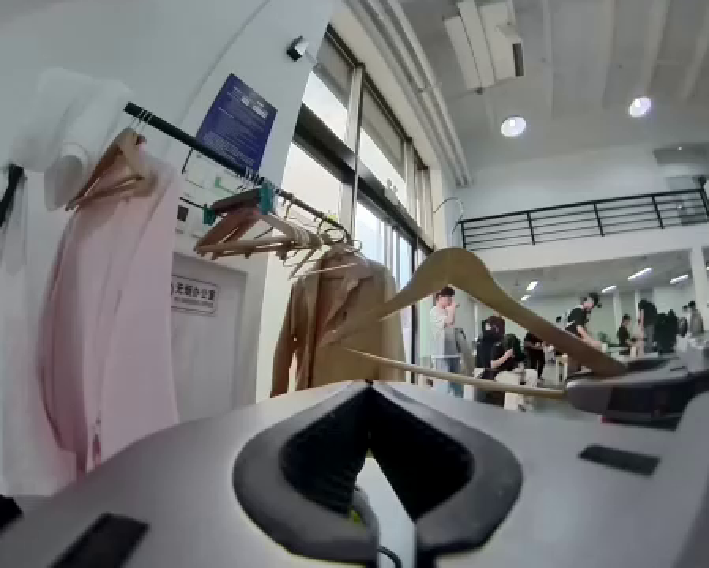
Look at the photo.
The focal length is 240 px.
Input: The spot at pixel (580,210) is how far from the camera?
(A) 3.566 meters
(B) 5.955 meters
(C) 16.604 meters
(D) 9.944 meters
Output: (A)
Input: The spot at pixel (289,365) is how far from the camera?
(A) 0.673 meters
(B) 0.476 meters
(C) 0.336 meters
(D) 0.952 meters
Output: (D)
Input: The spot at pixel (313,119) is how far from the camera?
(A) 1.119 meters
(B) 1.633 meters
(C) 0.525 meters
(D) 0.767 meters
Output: (B)
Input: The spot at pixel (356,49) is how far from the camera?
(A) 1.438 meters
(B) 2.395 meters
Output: (B)
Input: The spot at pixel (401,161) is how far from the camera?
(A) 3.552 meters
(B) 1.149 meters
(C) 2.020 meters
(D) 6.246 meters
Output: (A)
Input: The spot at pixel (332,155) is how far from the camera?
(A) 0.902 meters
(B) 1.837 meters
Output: (B)
